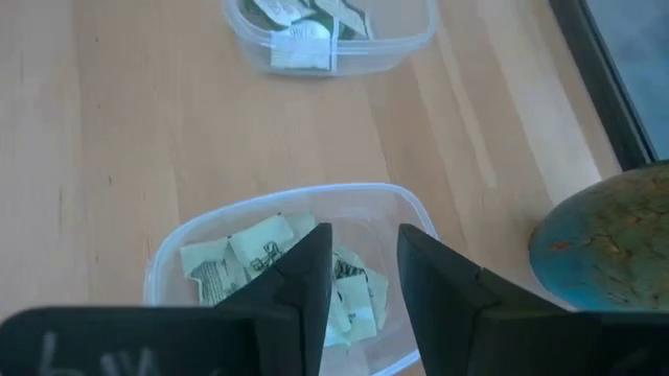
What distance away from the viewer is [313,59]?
0.779 ft

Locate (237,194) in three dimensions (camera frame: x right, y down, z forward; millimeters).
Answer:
(-61, 5, 212)

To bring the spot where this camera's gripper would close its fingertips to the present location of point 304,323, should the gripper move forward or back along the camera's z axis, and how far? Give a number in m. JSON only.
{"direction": "back", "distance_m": 0.053}

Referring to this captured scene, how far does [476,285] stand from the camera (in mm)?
66

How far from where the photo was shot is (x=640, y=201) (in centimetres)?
17.8

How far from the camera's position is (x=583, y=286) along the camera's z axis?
0.21 m

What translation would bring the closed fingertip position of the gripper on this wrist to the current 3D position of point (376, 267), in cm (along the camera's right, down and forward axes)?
(1.7, 3.4, 11.4)

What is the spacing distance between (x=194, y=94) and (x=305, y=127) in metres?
0.08

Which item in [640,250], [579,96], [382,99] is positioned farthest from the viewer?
[579,96]

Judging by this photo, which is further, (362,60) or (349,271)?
(362,60)

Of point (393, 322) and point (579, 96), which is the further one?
point (579, 96)

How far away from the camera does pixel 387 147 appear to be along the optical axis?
0.826 ft

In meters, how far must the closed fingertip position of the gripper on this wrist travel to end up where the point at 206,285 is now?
0.11

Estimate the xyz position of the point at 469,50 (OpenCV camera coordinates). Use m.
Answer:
(0.121, -0.123, 0.305)

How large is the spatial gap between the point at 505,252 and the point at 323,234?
8.34 inches

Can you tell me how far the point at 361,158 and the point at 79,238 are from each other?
174 mm

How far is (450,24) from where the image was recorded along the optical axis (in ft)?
1.01

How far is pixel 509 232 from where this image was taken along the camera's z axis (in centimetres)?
26.2

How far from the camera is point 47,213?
181mm

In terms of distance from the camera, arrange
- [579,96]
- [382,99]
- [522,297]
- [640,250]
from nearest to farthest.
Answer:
[522,297] < [640,250] < [382,99] < [579,96]

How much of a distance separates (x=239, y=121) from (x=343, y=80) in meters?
0.09

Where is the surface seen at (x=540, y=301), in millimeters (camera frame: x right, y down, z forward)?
(37, 21, 61)

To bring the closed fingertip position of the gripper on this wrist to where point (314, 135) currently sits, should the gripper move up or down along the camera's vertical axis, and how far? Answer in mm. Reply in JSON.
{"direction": "up", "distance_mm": 55}

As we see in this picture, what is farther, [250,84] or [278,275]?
[250,84]

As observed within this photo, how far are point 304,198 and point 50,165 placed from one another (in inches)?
5.67

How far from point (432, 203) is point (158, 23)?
228mm

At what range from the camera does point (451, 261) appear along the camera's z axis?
77 mm
